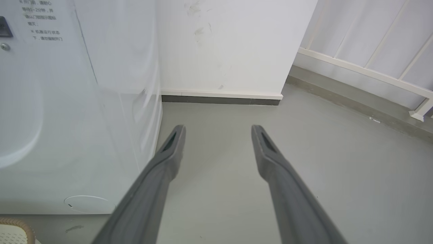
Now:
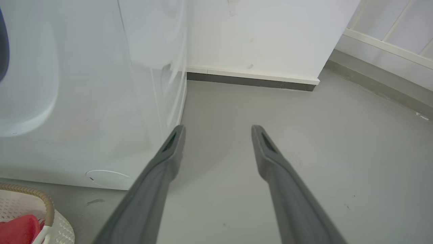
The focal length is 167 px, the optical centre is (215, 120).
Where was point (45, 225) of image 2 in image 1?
out of view
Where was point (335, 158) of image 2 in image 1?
[300, 163]
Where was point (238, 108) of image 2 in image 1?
[212, 125]
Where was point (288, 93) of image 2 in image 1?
[257, 108]
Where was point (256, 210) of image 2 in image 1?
[231, 219]
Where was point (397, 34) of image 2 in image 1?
[345, 51]
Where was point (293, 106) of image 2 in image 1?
[262, 120]
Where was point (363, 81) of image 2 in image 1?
[322, 93]
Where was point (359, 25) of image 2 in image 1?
[314, 45]
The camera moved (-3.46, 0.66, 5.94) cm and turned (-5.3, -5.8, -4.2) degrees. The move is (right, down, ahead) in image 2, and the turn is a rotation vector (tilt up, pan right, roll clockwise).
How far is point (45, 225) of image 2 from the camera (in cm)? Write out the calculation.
Same point in image 1: out of view, so can't triangulate
Depth by eye ≈ 25.5 cm
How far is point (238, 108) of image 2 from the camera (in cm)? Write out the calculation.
Same point in image 1: (212, 125)
Lens distortion: small
Corrected for the turn = (212, 125) rotated by (5.3, 5.8, 4.2) degrees = (229, 110)
Parallax in x = 229 − 238 = -9 px, too small to triangulate
Depth by eye ≈ 76.3 cm
